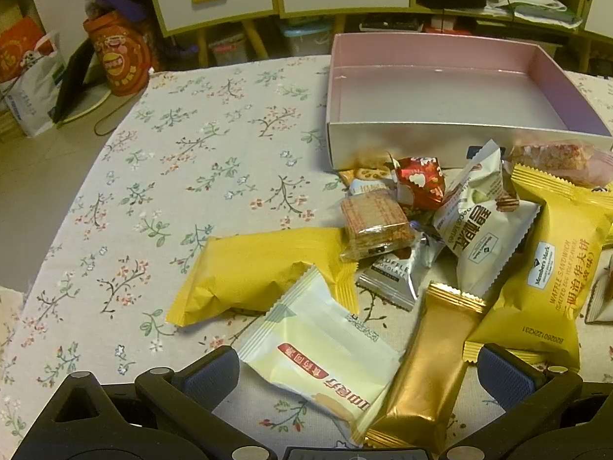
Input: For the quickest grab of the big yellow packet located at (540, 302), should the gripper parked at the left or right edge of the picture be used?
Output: right
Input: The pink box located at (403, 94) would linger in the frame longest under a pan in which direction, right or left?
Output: right
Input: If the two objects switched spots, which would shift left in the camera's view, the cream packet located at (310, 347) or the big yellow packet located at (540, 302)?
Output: the big yellow packet
